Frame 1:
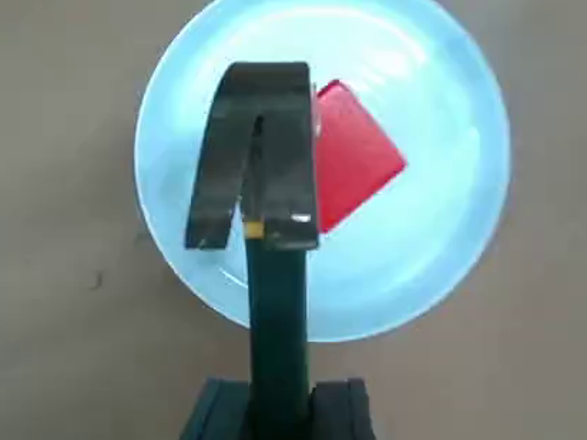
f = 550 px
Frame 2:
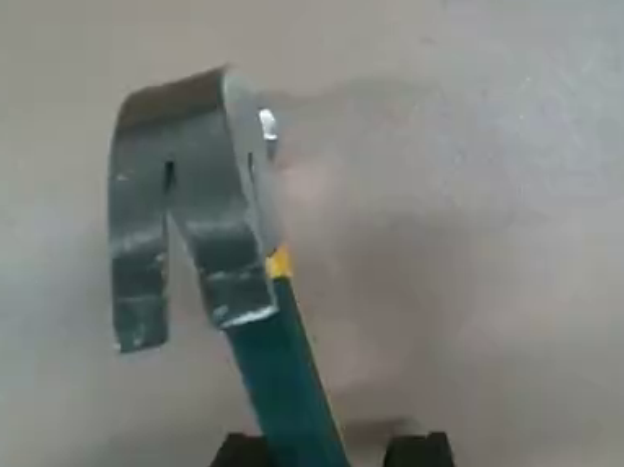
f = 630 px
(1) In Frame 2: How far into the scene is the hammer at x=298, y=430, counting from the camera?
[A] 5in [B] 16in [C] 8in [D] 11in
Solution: [A]
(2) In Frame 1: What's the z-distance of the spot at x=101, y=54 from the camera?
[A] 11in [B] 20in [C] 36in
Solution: [A]
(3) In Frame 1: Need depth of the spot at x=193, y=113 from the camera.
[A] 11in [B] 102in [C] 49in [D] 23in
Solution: [A]
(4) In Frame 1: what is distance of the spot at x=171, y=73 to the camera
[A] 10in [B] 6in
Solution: [A]
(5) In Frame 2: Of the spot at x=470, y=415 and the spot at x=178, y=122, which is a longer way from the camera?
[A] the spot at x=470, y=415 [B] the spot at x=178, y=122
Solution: [A]
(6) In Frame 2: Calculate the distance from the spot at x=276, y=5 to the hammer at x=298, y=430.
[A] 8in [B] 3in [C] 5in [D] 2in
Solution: [C]
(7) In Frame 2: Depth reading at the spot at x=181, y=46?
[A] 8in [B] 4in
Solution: [A]
